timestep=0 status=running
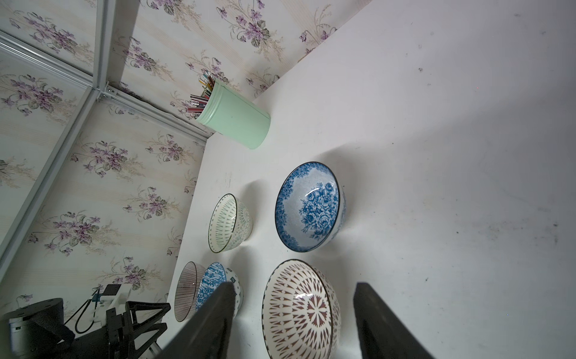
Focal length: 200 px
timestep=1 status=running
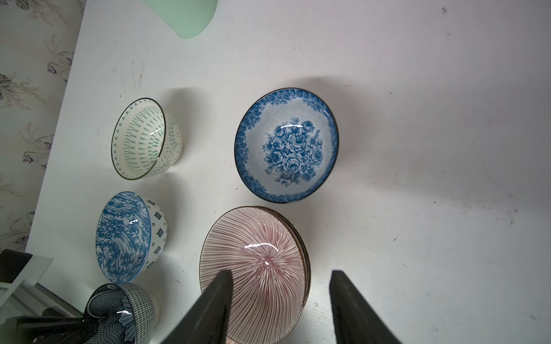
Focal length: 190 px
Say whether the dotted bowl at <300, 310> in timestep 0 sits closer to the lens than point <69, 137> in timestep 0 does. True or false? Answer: true
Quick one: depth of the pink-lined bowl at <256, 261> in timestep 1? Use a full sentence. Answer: The camera is separated from the pink-lined bowl at <256, 261> in timestep 1 by 22.5 cm.
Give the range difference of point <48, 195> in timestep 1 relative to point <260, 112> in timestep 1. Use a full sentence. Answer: Seen from the camera, point <48, 195> in timestep 1 lies further off than point <260, 112> in timestep 1 by about 23.4 cm.
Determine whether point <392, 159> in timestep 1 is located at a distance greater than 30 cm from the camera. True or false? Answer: false
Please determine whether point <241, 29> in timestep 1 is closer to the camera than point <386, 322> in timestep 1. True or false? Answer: false
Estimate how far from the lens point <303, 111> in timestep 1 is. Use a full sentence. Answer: Point <303, 111> in timestep 1 lies at roughly 22.9 cm from the camera.
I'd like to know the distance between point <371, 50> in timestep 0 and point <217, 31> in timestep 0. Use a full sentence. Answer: The distance separating point <371, 50> in timestep 0 and point <217, 31> in timestep 0 is roughly 39.6 cm.
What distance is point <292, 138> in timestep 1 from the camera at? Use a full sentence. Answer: The camera is separated from point <292, 138> in timestep 1 by 24.9 cm.
